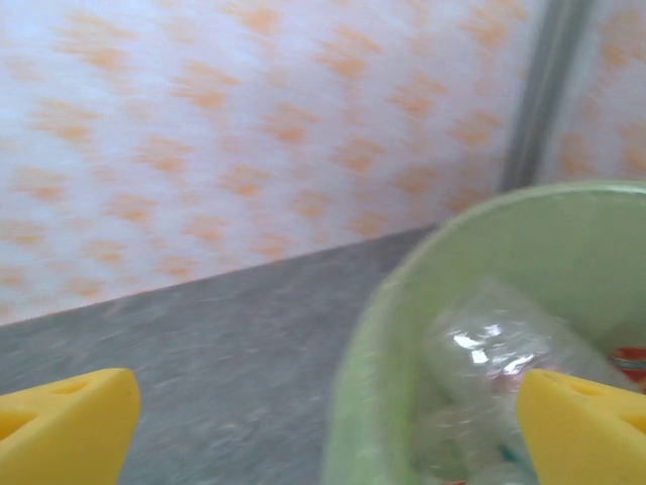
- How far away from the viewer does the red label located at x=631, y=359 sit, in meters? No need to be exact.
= 0.30
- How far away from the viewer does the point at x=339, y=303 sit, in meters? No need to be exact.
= 0.53
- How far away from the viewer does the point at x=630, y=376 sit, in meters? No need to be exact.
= 0.30
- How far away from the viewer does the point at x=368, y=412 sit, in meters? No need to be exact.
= 0.17
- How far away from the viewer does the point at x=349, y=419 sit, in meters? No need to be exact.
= 0.18
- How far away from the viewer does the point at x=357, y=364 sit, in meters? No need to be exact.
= 0.19
